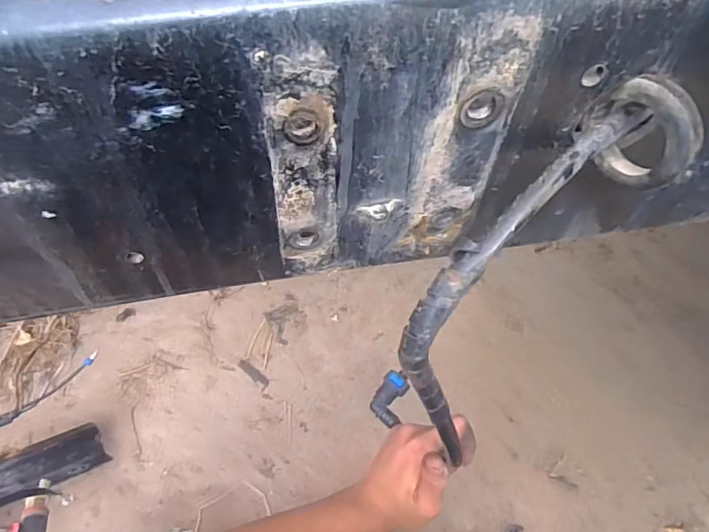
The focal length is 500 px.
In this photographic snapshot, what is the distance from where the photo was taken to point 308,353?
0.860 meters

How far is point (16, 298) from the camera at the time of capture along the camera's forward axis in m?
0.254

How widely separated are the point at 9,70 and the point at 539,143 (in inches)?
8.37

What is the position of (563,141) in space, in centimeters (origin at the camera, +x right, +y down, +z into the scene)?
(9.5, -5.7, 23.9)

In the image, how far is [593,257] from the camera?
1.008 metres

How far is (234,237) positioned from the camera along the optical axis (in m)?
0.248

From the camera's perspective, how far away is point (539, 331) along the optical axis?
884 millimetres

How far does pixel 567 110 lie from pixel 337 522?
356mm

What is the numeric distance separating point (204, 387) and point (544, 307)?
1.987ft

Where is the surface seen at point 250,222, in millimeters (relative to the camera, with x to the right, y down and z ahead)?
(-52, -21, 242)

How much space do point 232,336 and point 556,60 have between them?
77.0 cm

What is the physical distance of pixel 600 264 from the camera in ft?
3.284

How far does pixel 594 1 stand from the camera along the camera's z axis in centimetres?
18.3

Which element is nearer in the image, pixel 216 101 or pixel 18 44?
pixel 18 44

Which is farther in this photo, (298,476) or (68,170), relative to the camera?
(298,476)

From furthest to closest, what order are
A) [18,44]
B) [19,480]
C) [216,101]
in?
1. [19,480]
2. [216,101]
3. [18,44]

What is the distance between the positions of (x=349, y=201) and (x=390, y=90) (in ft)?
0.206

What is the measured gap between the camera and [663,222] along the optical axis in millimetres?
317

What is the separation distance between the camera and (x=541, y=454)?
2.505 feet

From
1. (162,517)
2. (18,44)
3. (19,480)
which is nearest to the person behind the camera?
(18,44)

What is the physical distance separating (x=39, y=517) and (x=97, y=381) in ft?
1.007

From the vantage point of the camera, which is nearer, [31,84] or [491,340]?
[31,84]

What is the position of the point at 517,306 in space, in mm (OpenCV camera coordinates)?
(281, 71, 900)
